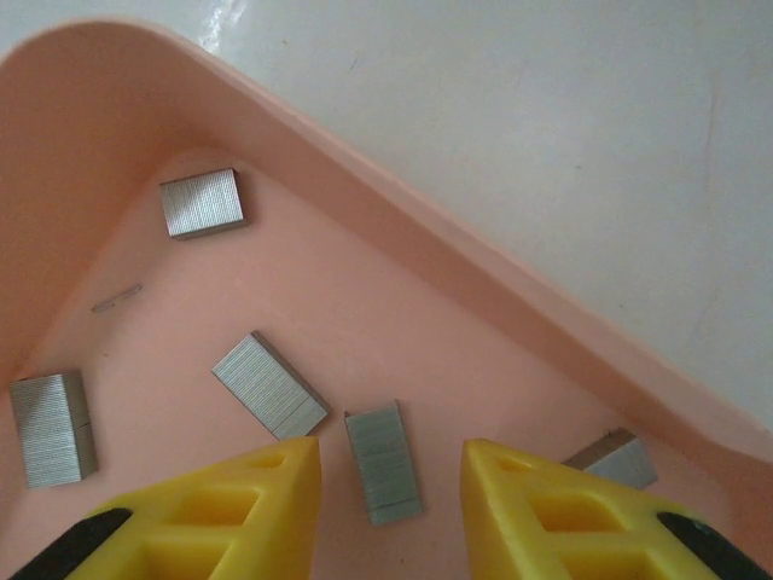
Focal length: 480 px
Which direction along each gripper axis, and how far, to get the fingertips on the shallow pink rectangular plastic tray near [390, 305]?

0.0 inches left / 0.7 inches up / 1.2 inches forward

